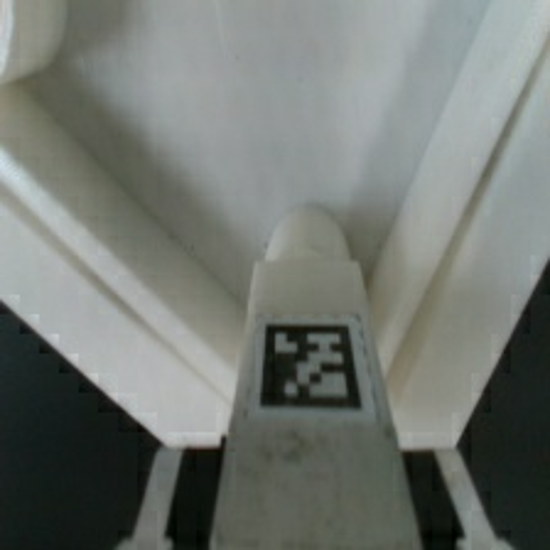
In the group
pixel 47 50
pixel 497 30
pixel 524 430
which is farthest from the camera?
pixel 524 430

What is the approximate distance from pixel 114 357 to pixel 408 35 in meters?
0.11

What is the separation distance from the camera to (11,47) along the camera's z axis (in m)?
0.11

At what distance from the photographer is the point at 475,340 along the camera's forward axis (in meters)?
0.11

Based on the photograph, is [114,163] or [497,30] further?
[114,163]

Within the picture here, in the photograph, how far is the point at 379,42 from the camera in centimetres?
12.4

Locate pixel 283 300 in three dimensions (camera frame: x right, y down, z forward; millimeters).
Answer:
(1, 4, 91)

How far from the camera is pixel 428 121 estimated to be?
0.13 meters

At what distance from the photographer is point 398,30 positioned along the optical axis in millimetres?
122

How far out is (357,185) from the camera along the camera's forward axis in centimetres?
13.4

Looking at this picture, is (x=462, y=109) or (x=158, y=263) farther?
(x=158, y=263)

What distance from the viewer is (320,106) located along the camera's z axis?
0.426ft

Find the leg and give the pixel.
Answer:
[308, 344]

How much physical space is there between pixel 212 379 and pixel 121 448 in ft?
0.24

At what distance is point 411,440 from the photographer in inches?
4.88

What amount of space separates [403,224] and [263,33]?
58 millimetres

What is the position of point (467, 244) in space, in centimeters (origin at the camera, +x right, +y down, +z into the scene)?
(5.3, -0.4, 10.8)

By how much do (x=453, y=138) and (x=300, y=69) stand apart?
49mm
